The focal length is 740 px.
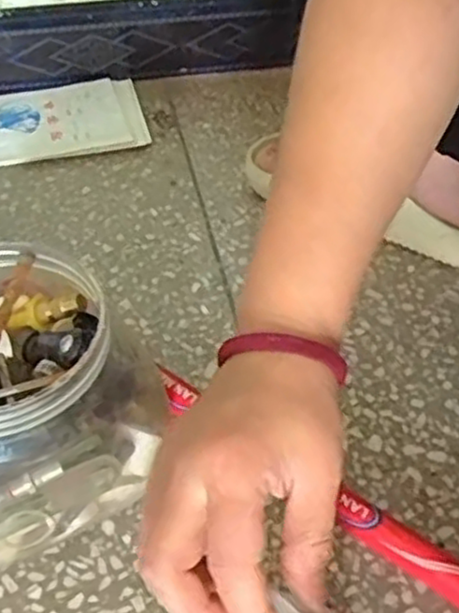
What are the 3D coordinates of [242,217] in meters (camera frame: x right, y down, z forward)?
(0.011, -0.079, 0.651)

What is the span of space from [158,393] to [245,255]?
22.0cm

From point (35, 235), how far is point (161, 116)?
0.217 meters

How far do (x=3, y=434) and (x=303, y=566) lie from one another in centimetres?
14.2

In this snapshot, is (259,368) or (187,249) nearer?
(259,368)

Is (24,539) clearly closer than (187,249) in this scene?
Yes

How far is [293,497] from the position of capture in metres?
0.306

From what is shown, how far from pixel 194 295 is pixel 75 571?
23.1 cm

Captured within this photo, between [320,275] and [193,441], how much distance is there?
3.58 inches

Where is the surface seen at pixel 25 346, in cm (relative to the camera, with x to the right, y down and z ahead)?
(-12.1, 2.4, 43.2)

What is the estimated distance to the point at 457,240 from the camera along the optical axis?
1.959ft

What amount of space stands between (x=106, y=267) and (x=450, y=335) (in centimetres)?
27.5

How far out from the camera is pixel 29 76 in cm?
78.2

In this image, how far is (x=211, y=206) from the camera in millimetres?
661

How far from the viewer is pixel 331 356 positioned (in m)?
0.327

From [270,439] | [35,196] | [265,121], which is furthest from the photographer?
[265,121]

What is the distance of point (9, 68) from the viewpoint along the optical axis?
773 mm

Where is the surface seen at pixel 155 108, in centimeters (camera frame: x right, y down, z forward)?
(-8.0, -21.4, 77.9)

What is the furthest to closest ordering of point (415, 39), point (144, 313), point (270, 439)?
1. point (144, 313)
2. point (415, 39)
3. point (270, 439)

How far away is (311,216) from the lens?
1.087 feet

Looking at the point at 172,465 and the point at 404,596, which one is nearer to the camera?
the point at 172,465

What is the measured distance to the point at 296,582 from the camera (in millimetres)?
304

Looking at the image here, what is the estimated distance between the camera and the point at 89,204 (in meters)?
0.662
